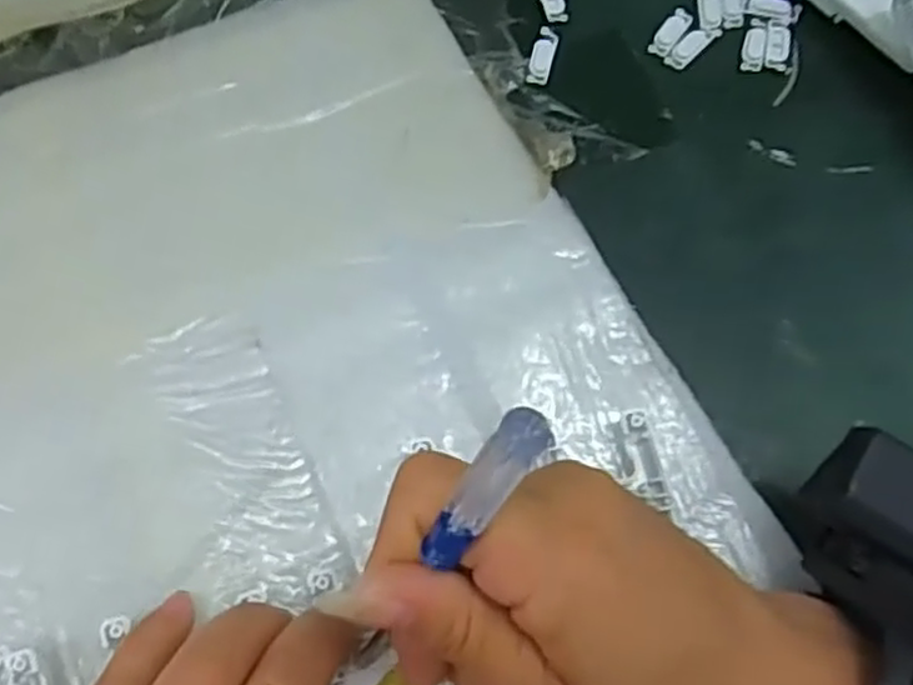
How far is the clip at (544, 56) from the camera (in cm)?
33.4
